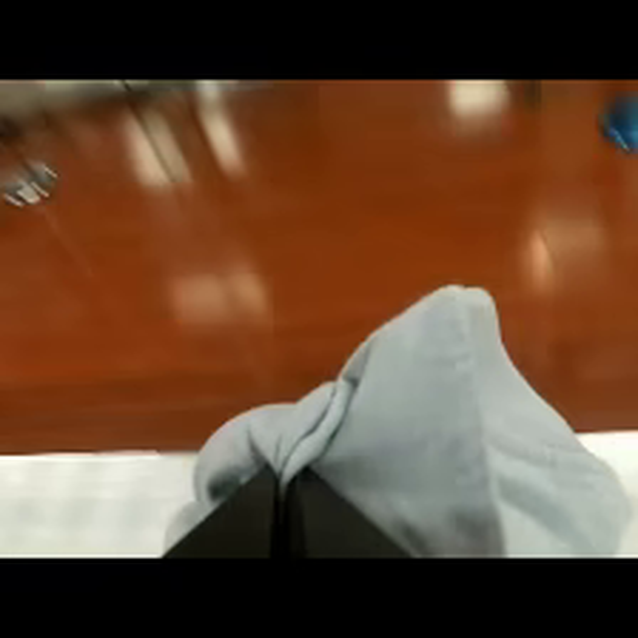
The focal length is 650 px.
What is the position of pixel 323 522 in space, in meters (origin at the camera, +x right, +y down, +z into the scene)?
(0.011, 0.041, 0.157)

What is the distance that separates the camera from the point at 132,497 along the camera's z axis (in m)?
0.809

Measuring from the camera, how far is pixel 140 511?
0.795 metres

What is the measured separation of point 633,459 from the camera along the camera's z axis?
69.2 cm

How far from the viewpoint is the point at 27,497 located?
0.845 m

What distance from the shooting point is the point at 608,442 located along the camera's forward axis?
70.9 centimetres

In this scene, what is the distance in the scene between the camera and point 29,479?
86.0 cm

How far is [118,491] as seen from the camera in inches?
32.23

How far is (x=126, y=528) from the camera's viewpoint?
784 mm

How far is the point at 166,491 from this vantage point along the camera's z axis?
0.802 metres
